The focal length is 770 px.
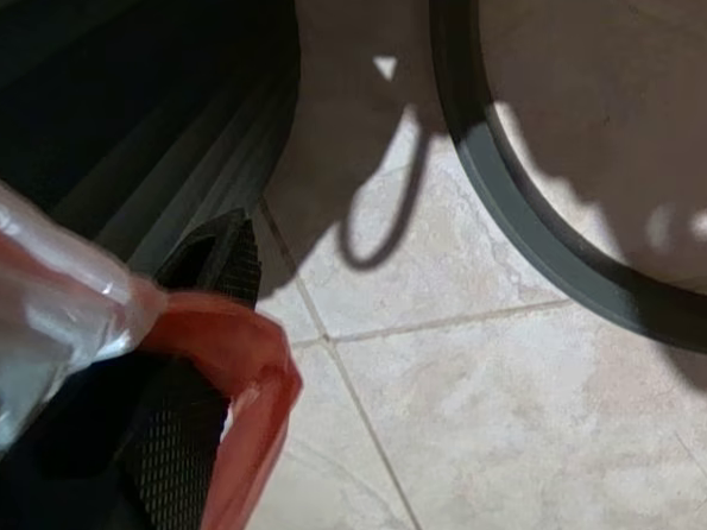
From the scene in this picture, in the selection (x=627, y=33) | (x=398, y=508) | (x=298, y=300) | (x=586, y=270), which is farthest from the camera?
(x=398, y=508)

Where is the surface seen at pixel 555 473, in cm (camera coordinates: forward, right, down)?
(36.0, 9.8, 10.2)

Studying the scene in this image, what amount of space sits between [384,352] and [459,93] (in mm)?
128

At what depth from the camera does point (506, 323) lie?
0.32m

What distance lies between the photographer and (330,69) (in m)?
0.27

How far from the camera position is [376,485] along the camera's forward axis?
1.283ft

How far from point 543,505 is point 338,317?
0.15m

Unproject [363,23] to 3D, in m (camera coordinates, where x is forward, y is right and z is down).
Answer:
(0.262, 0.004, -0.082)

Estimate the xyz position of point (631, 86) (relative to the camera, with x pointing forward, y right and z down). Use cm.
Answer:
(24.9, 9.4, -6.1)

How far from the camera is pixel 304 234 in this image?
1.040 feet

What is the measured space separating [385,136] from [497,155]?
4.2 cm

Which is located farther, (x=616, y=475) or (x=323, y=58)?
(x=616, y=475)

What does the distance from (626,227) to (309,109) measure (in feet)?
0.41

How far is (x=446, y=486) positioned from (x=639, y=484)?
3.77 inches

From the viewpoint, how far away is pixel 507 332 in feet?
1.04

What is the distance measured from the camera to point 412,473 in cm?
38.1

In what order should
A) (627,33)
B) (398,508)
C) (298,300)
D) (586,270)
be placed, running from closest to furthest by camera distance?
(627,33) < (586,270) < (298,300) < (398,508)

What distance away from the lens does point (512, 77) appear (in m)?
0.26

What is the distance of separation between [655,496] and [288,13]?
27.4 cm

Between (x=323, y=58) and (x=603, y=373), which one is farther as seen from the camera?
(x=603, y=373)

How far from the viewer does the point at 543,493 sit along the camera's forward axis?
36.9cm

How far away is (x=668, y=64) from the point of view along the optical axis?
24.2cm

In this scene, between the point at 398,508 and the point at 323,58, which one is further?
the point at 398,508
